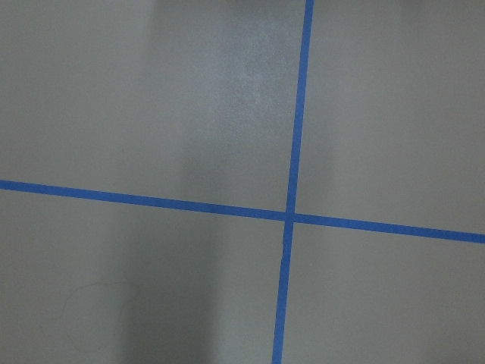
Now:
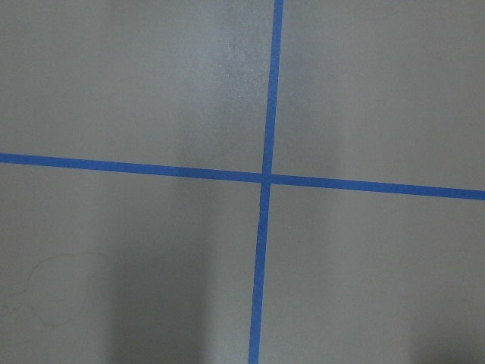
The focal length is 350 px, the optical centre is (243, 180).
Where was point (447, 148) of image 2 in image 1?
[460, 193]
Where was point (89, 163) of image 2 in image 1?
[124, 197]
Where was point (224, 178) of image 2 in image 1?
[250, 215]
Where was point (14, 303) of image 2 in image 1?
[49, 329]
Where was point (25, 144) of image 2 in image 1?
[64, 177]
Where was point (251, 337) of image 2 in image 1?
out of view
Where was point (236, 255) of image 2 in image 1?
[259, 290]
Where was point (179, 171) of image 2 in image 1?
[208, 207]
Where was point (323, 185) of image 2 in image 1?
[343, 225]
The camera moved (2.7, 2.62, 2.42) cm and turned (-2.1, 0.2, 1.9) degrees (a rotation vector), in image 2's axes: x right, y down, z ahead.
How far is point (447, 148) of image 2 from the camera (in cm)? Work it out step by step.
Match in image 1: (460, 193)
Lens distortion: small
With the camera's turn undone = (460, 193) rotated by (2.1, -0.2, -1.9) degrees = (458, 173)
Disparity in y = 173 − 148 = 25 px
Pixels from centre = 173 − 180 = -7 px
Depth = (focal length × move down − pixels from centre × move ahead) / disparity = (350 × 2.62 − (-7) × 2.42) / 25 = (917 − (-16.94)) / 25 = 933.94 / 25 = 37.4 cm
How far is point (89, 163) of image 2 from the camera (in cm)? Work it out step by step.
Match in image 1: (124, 197)
Lens distortion: small
With the camera's turn undone = (124, 197) rotated by (2.1, -0.2, -1.9) degrees = (123, 188)
Disparity in x = 123 − 89 = 34 px
Pixels from centre = 123 − 243 = -120 px
Depth = (focal length × move right − pixels from centre × move ahead) / disparity = (350 × 2.7 − (-120) × 2.42) / 34 = (945 − (-290.4)) / 34 = 1235.4 / 34 = 36.3 cm
